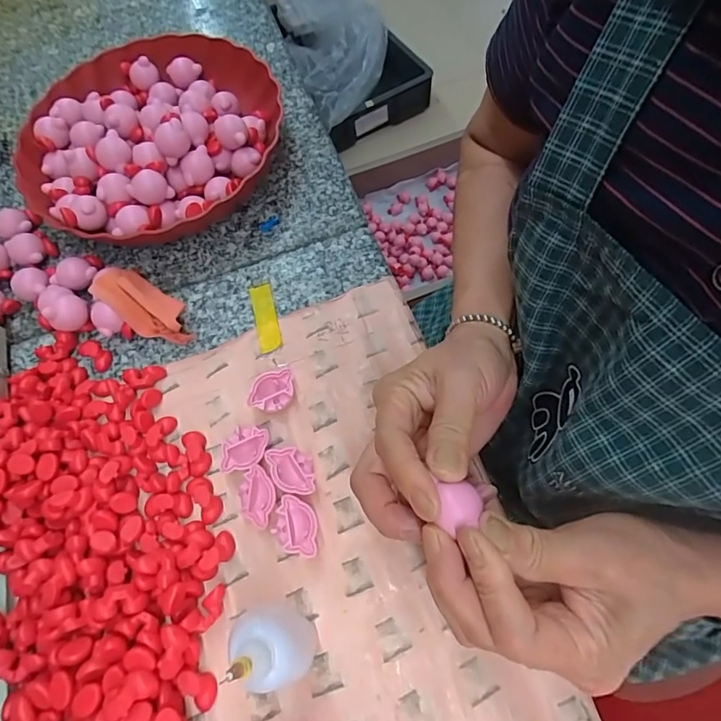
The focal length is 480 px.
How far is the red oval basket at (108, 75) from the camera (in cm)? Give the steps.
Opposite edges: (17, 138), (280, 138)
Physical span ~ 24.8 cm
Span in the image = 280 - 17 = 263 px
Distance from the camera = focal length * physical span / span in the image = 480 * 24.8 / 263 = 45.3 cm
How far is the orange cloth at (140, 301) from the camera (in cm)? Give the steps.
Opposite edges: (94, 276), (191, 338)
Physical span ~ 9.1 cm
Span in the image = sqrt((191 - 94)**2 + (338 - 276)**2) = 115 px
Distance from the camera = focal length * physical span / span in the image = 480 * 9.1 / 115 = 38.0 cm
